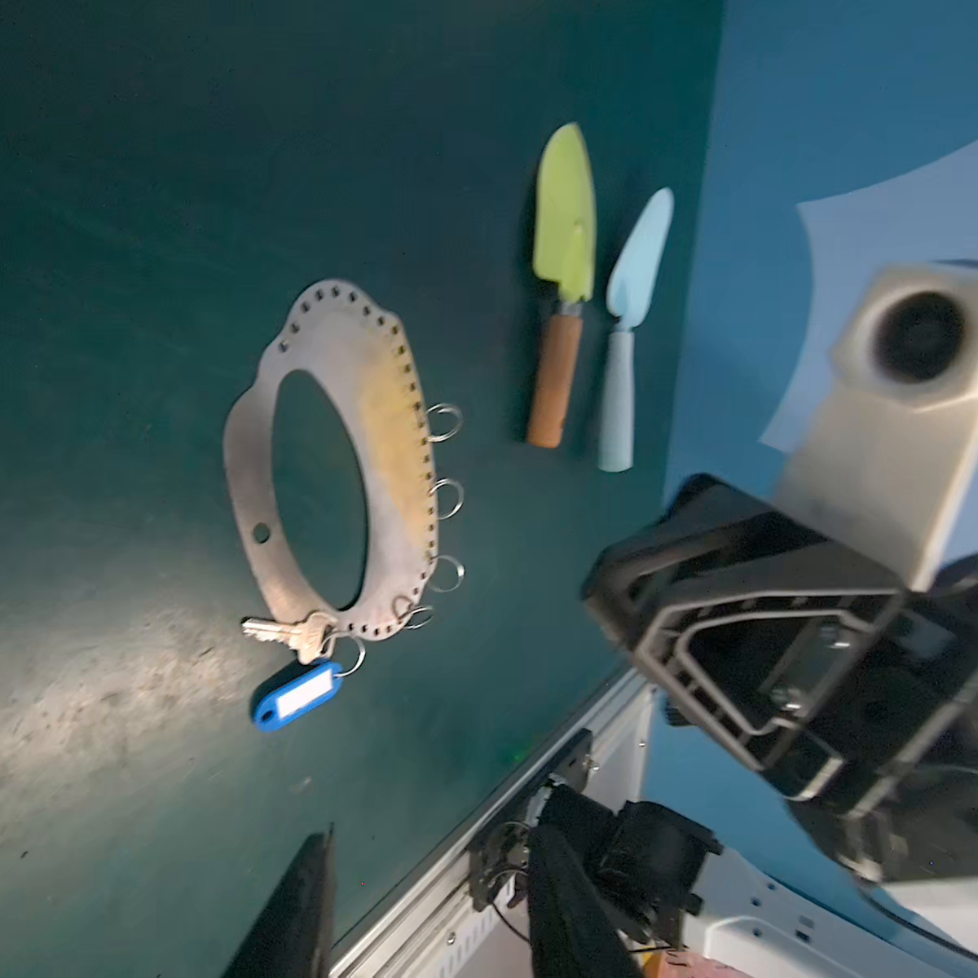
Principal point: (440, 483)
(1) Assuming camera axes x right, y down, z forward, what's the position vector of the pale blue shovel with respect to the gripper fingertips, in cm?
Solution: (16.0, -23.9, 34.4)
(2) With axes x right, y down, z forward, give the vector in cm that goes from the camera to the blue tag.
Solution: (-6.1, 7.0, 27.3)
